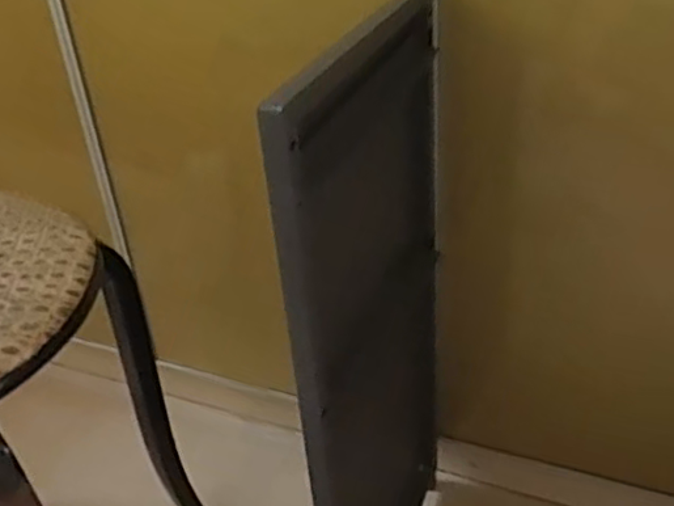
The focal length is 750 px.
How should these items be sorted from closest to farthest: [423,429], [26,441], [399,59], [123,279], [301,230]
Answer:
[301,230], [399,59], [123,279], [423,429], [26,441]

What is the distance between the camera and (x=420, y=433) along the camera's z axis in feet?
2.600

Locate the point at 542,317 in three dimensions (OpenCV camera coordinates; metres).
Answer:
(0.280, 0.088, 1.011)

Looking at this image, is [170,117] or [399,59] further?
[170,117]

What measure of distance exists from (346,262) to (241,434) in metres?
0.471

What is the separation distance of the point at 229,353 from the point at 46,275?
1.840 ft

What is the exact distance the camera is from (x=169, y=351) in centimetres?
103.4

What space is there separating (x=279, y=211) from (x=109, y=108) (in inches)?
23.52

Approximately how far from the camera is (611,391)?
93.4cm

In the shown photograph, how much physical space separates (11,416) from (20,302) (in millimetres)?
506

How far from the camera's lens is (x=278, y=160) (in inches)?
15.67

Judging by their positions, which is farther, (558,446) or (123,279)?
(558,446)

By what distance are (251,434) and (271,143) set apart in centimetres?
62.5

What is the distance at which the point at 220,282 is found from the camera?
1035 millimetres

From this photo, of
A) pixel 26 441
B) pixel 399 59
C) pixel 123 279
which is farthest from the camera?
pixel 26 441

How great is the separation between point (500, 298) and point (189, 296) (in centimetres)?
42.9

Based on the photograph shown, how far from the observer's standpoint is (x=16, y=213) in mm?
565

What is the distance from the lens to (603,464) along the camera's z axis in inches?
35.85

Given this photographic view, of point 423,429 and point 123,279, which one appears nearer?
point 123,279

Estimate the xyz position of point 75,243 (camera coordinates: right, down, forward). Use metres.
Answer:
(-0.182, -0.007, 0.532)

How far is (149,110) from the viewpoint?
952 mm

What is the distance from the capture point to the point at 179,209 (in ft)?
3.310

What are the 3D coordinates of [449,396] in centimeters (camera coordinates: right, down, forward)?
(15.1, 19.2, 99.6)
